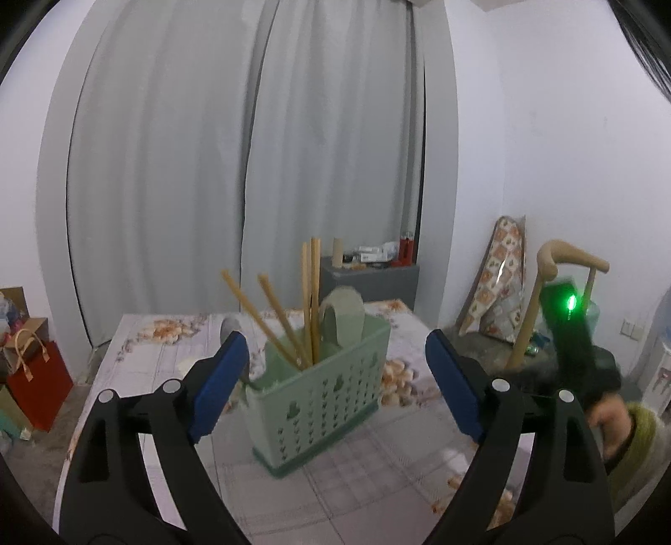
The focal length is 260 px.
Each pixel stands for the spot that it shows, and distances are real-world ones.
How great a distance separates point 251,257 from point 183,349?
85.8 cm

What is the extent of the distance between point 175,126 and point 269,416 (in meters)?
1.310

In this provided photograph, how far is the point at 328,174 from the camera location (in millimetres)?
1312

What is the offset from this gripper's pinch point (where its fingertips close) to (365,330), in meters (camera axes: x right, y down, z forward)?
(0.033, 0.039, 0.160)

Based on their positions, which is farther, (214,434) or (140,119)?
(140,119)

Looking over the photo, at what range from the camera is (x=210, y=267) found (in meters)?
1.200

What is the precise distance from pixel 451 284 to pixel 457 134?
0.902 m

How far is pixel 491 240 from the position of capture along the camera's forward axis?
1548mm

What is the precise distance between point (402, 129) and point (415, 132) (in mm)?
96

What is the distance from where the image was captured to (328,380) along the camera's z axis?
9.00 inches

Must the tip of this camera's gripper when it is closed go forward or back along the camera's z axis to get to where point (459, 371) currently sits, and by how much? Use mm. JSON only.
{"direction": "back", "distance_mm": 49}

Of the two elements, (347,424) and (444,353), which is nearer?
(444,353)

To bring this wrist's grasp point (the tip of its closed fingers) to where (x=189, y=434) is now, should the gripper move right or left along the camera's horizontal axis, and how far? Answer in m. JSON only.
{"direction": "left", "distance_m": 0.043}

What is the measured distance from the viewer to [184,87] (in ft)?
2.857

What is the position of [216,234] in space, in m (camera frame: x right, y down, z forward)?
(-0.598, -0.154, 1.167)

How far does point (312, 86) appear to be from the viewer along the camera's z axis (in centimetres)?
115.2

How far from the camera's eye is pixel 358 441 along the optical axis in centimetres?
27.2

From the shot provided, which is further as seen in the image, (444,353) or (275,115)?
(275,115)

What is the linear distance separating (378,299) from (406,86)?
1.431 meters

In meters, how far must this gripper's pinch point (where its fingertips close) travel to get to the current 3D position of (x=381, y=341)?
0.169

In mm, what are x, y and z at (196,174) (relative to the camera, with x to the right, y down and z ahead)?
(-682, -443, 1058)

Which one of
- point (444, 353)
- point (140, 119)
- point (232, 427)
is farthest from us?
point (140, 119)

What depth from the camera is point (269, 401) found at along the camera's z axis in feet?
0.584

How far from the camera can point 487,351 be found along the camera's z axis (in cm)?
126.4

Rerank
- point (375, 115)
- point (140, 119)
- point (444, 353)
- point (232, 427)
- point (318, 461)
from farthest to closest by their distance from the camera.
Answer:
point (375, 115) > point (140, 119) > point (232, 427) > point (318, 461) > point (444, 353)

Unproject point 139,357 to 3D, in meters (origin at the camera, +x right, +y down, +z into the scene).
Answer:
(-0.377, 0.175, 0.360)

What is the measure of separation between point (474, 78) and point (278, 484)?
2.008 m
